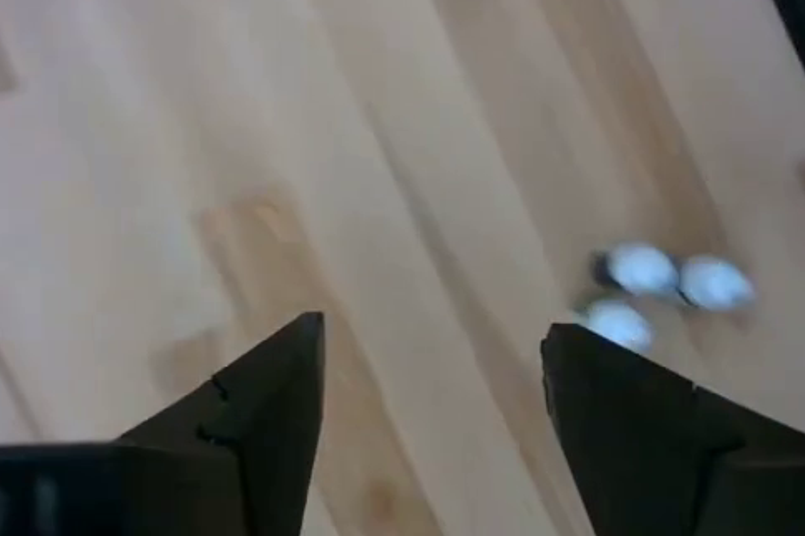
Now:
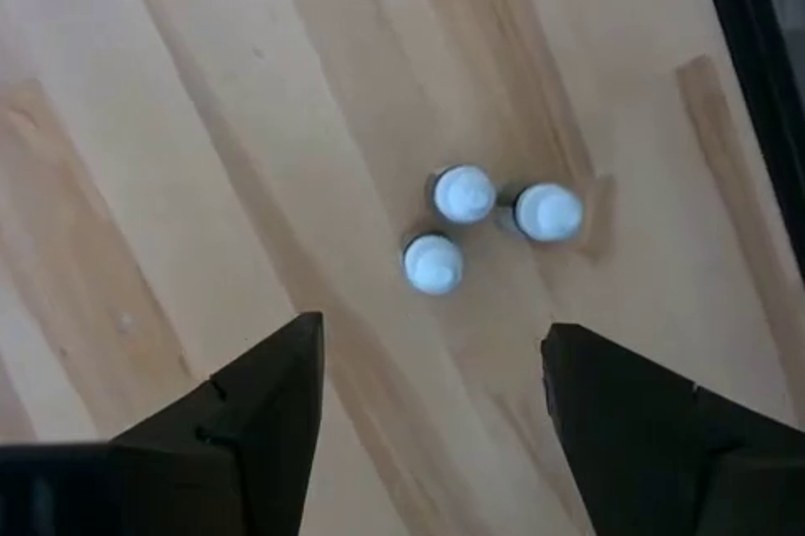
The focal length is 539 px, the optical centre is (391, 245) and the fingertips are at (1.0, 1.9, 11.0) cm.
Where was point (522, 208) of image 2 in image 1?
[674, 283]
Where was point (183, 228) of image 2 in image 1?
[392, 303]
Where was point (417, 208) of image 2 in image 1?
[583, 283]
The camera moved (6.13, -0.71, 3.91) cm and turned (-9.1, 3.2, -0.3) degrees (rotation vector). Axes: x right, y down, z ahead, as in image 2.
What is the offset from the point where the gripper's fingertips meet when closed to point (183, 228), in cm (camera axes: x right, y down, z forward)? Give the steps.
In image 1: (392, 303)
Lens distortion: small
Without the rotation = (392, 303) rotated by (9.1, -3.2, 0.3) degrees = (362, 217)
Parallax in x = 362 − 183 = 179 px
Pixels from centre = 362 − 391 = -29 px
Depth = (focal length × move right − pixels from centre × move ahead) ÷ parallax = (539 × 6.13 − (-29) × 3.91) ÷ 179 = (3304.07 − (-113.39)) ÷ 179 = 3417.46 ÷ 179 = 19.1 cm
Right of the camera = (x − centre x) × depth ÷ focal length = (183 − 391) × 19.1 ÷ 539 = -7.4 cm
Down from the camera = (y − centre y) × depth ÷ focal length = (228 − 245) × 19.1 ÷ 539 = -0.6 cm
Offset = (right, down, depth) − fingertips = (-7.4, -0.6, 19.1) − (1.0, 1.9, 11.0) = (-8.4, -2.5, 8.1) cm
Is that point where the fingertips would close? no
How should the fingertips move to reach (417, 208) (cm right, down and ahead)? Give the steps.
In image 1: (583, 283)
Lens distortion: small
Without the rotation = (583, 283) rotated by (9.1, -3.2, 0.3) degrees = (550, 198)
Parallax in x = 550 − 417 = 133 px
Pixels from centre = 550 − 391 = 159 px
Depth = (focal length × move right − pixels from centre × move ahead) ÷ parallax = (539 × 6.13 − 159 × 3.91) ÷ 133 = (3304.07 − 621.69) ÷ 133 = 2682.38 ÷ 133 = 20.2 cm
Right of the camera = (x − centre x) × depth ÷ focal length = (417 − 391) × 20.2 ÷ 539 = 1.0 cm
Down from the camera = (y − centre y) × depth ÷ focal length = (208 − 245) × 20.2 ÷ 539 = -1.4 cm
Offset = (right, down, depth) − fingertips = (1.0, -1.4, 20.2) − (1.0, 1.9, 11.0) = (0.0, -3.3, 9.2) cm
Is that point where the fingertips would close? no
